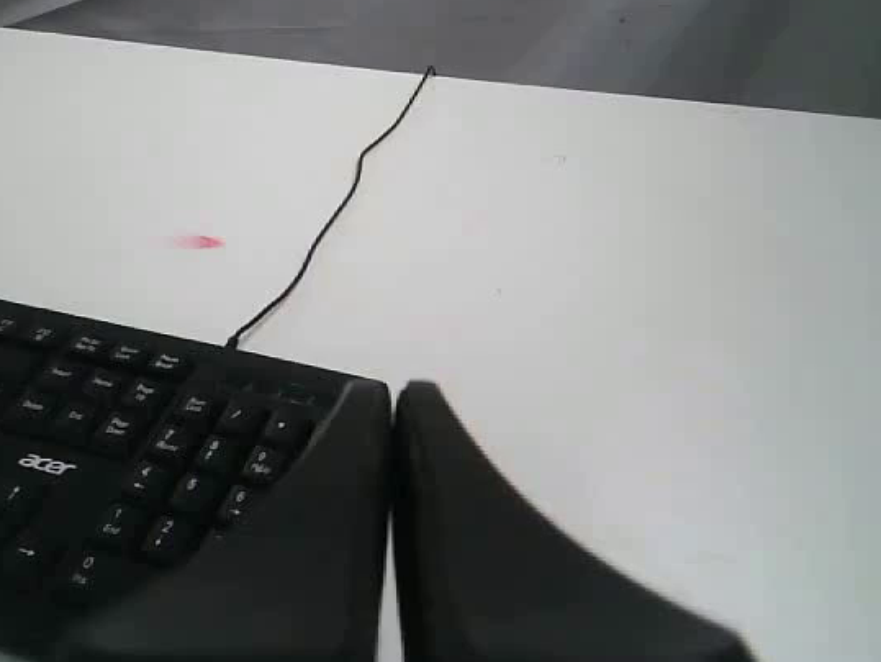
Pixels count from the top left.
Which way to the keyboard at <53, 459> from the tool tip, left or right? Answer: left
How far should I advance the hand so its fingertips are level with the keyboard at <53, 459>? Roughly is fine. Answer: approximately 152 millimetres
